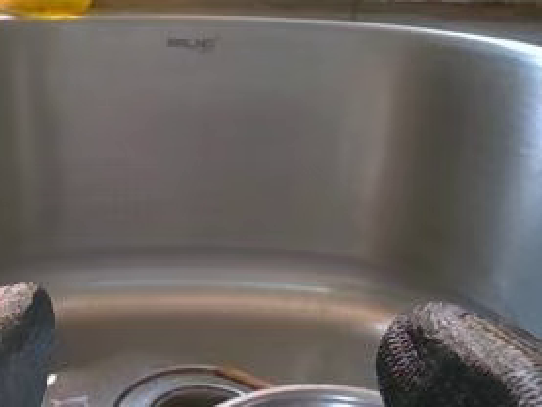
- the spot at pixel column 372, row 0 depth (cm): 58.3
- farther one between the spot at pixel column 464, row 12 and the spot at pixel column 16, row 40: spot at pixel column 464, row 12
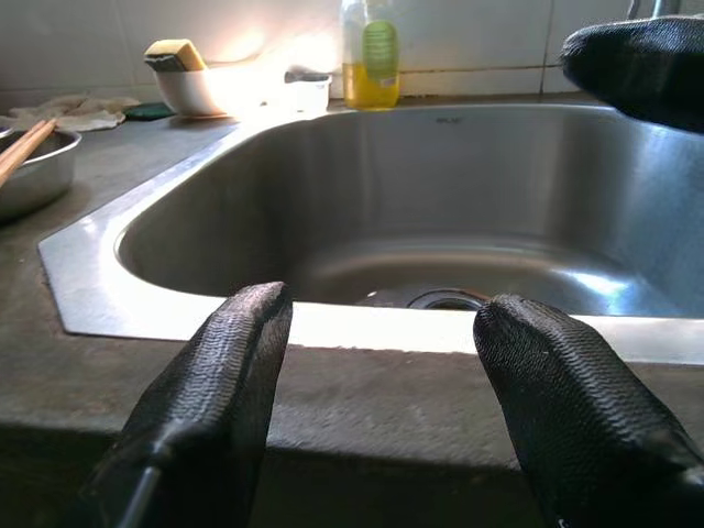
- the spot at pixel column 17, row 306 depth (cm): 17.9
- farther one between the spot at pixel column 506, row 354 and the spot at pixel column 360, row 157: spot at pixel column 360, row 157
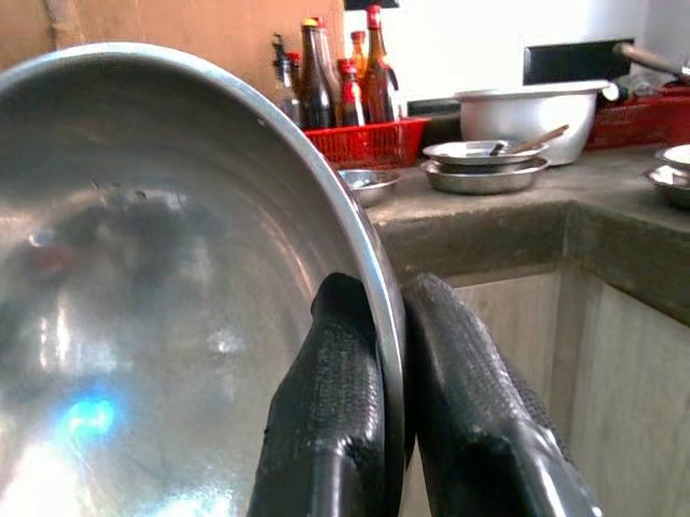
- the spot at pixel column 427, row 79 depth (cm): 100.5
- farther one between the spot at pixel column 543, row 224 and the spot at pixel column 359, row 261: spot at pixel column 543, row 224
